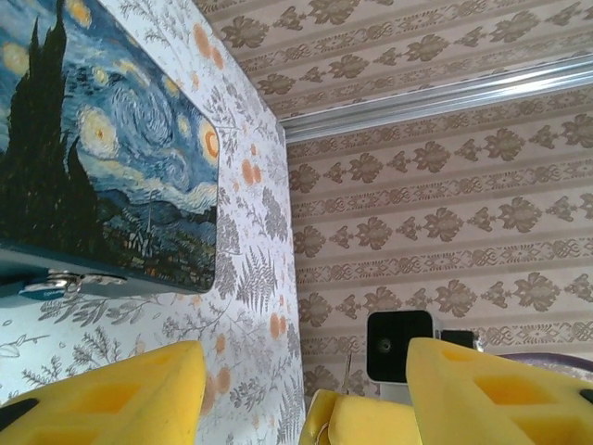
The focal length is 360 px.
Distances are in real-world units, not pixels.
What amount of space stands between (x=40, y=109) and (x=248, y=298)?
14.71 inches

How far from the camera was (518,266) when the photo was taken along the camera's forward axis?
65.1 centimetres

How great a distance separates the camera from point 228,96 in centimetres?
50.4

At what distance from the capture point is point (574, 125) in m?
0.672

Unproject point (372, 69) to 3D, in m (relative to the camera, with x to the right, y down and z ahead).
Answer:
(0.134, -0.280, 0.659)

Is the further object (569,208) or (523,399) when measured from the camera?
(569,208)

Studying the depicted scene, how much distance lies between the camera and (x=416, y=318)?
0.210 metres

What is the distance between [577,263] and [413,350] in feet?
2.316

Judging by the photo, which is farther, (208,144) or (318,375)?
(318,375)

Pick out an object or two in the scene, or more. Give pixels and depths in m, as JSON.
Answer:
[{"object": "padlock", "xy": [59, 280], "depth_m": 0.171}]

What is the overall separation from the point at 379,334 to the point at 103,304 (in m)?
0.186

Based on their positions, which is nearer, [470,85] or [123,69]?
[123,69]

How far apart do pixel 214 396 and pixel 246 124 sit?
0.381 m

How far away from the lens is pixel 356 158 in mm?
778

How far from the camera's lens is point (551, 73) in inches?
26.74

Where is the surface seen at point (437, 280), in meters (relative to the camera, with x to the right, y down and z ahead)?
(0.262, 0.109, 0.683)

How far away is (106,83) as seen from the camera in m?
0.172

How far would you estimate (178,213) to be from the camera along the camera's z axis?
0.217 metres
